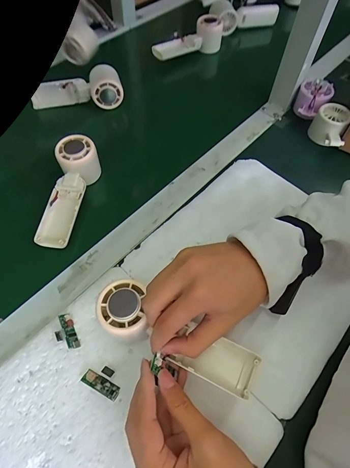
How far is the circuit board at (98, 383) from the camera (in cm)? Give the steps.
Opposite edges: (84, 374), (118, 395)
True span: about 4.0 cm
Span in pixels = sqrt((118 - 84)^2 + (395 - 374)^2) = 40 px
Focal length: about 290 px
Depth = focal length * true span / span in pixels = 290 * 4.0 / 40 = 29.0 cm
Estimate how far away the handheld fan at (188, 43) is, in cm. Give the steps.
Opposite edges: (151, 46), (222, 36)
True span: about 15.0 cm
Span in pixels = sqrt((222 - 151)^2 + (46 - 36)^2) = 72 px
Depth = focal length * true span / span in pixels = 290 * 15.0 / 72 = 60.4 cm
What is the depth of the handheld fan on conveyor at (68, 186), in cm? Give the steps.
Opposite edges: (85, 135), (58, 249)
True span: about 16.3 cm
Span in pixels = sqrt((85 - 58)^2 + (249 - 135)^2) = 117 px
Depth = focal length * true span / span in pixels = 290 * 16.3 / 117 = 40.4 cm
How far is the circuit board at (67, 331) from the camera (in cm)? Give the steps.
Opposite edges: (60, 315), (71, 349)
True span: about 3.9 cm
Span in pixels = sqrt((71 - 60)^2 + (349 - 315)^2) = 36 px
Depth = focal length * true span / span in pixels = 290 * 3.9 / 36 = 31.4 cm
